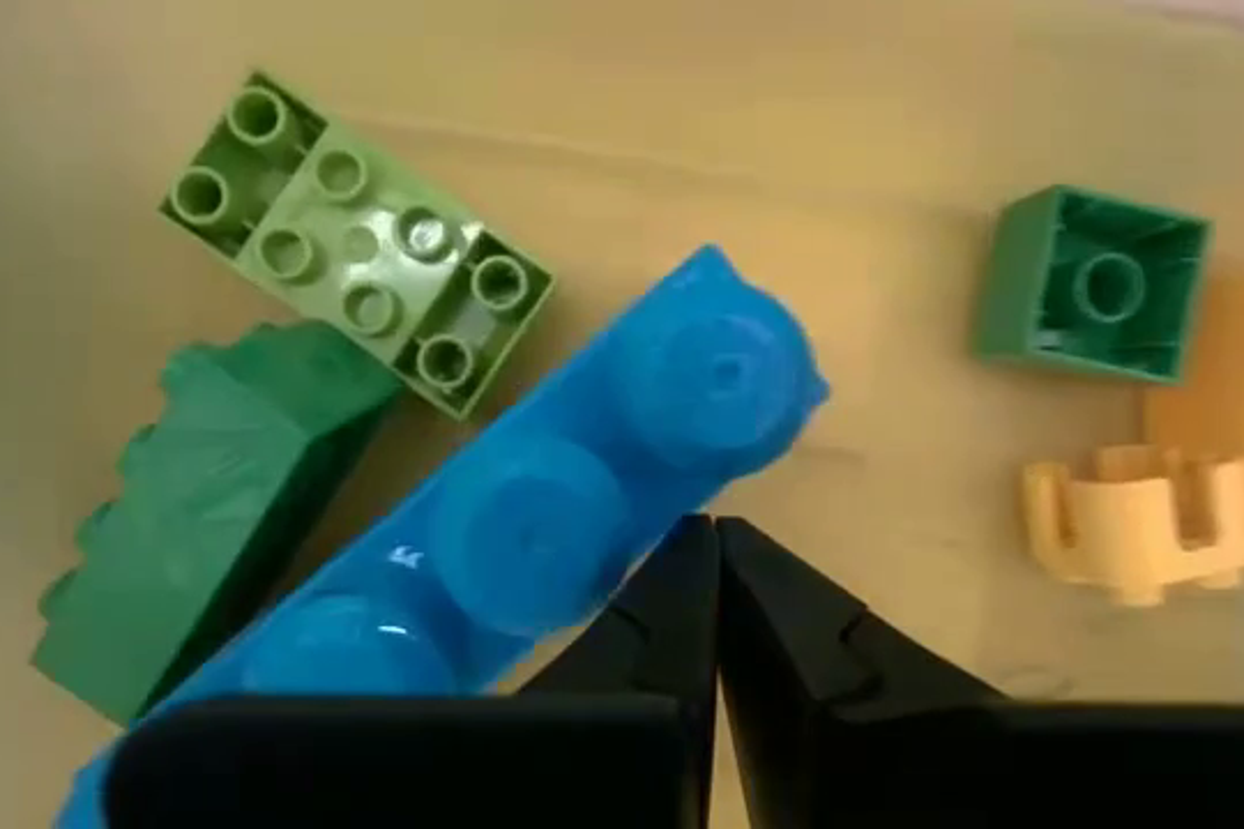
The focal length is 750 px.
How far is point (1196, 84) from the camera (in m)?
0.162
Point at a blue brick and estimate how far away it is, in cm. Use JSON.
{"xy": [579, 493], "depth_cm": 9.4}
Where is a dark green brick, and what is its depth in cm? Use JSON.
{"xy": [196, 507], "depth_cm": 11.3}
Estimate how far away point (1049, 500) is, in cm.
15.2
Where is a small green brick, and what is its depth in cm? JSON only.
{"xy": [1095, 286], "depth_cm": 14.5}
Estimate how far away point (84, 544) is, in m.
0.116
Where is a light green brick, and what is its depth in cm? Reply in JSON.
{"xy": [358, 240], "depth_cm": 12.5}
